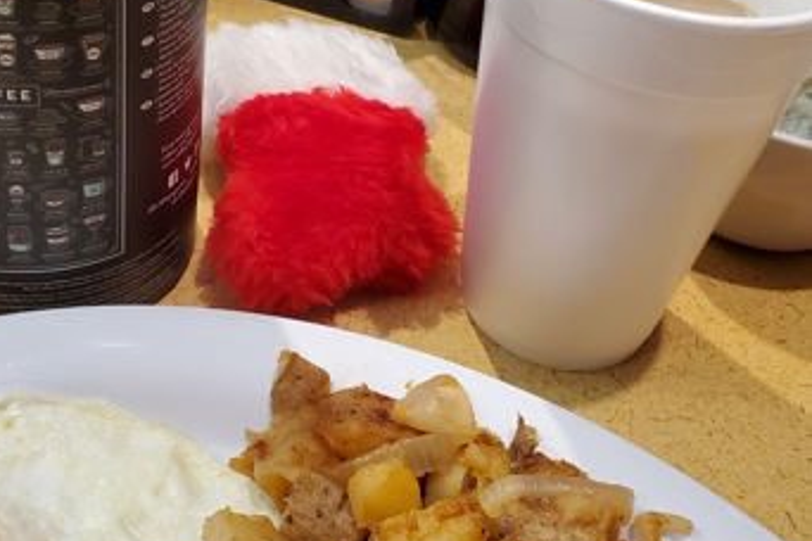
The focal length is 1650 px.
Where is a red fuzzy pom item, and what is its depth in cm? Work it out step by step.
Position in the image: (324, 200)
Opposite edges: (217, 202), (445, 200)
Apparent span = √((445 − 217)² + (202 − 200)²) = 228 px
True span ≈ 7.5 cm
Depth = focal length × true span / apparent span = 1650 × 7.5 / 228 = 54.3 cm
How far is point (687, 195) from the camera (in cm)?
47.7
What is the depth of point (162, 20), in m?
0.474
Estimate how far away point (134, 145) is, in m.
0.489
